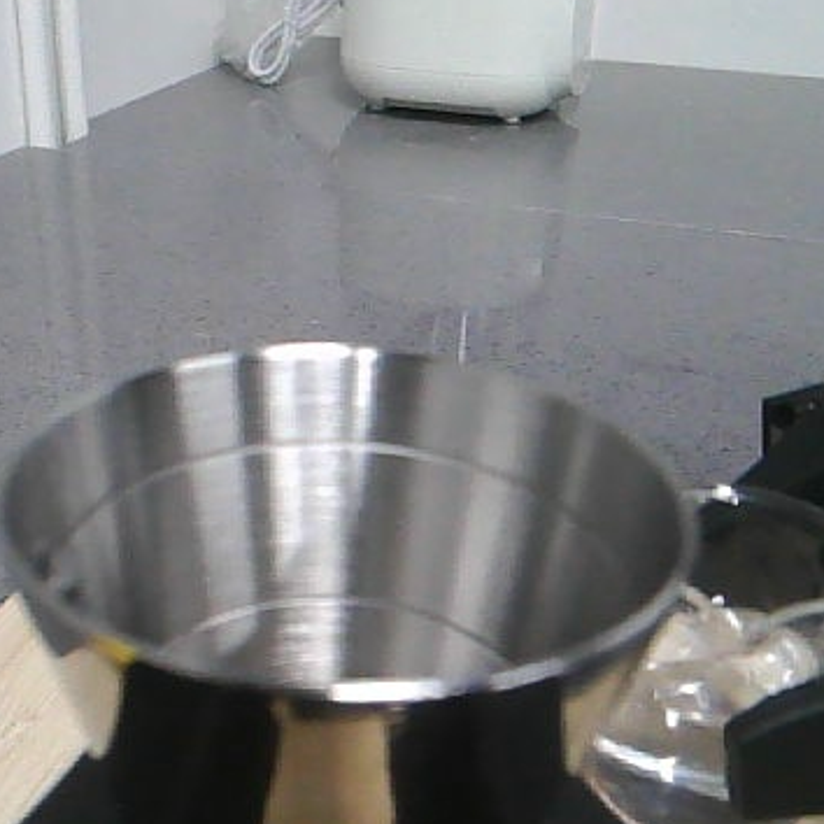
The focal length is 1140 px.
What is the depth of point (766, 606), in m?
0.248
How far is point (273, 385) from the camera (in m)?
0.096
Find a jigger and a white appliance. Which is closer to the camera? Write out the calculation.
Jigger: at (371, 578), depth: about 10.5 cm
White appliance: at (464, 17), depth: about 94.0 cm
Depths: 10.5 < 94.0
Closer: jigger
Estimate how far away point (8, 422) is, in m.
0.484
